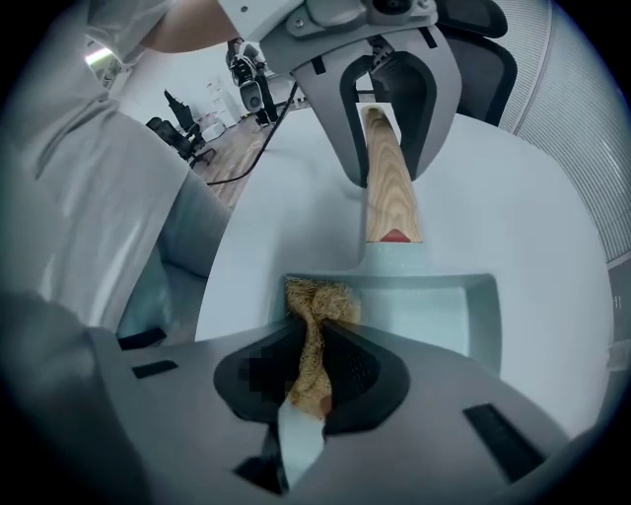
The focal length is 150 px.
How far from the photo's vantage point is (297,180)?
189mm

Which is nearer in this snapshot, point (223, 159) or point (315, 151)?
point (315, 151)

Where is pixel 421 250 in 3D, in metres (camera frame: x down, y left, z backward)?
(0.000, -0.068, -0.086)

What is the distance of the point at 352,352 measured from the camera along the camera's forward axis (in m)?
0.067

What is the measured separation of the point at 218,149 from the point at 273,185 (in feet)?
10.057

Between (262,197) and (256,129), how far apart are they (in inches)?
108.89

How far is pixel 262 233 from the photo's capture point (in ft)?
0.544

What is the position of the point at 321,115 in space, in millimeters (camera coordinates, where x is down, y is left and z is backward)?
(-89, -3, -80)

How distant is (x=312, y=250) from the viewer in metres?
0.144

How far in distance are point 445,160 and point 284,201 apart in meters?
0.231

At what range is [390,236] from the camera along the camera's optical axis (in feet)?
0.304

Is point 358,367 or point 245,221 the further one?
point 245,221

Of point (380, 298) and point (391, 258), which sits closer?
point (391, 258)

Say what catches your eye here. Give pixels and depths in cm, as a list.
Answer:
- scrubber (321, 302): 11.1 cm

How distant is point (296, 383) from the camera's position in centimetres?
8.9

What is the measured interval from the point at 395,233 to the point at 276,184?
0.169 meters

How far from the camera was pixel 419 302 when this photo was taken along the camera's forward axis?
0.334 feet

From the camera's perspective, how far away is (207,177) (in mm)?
1761
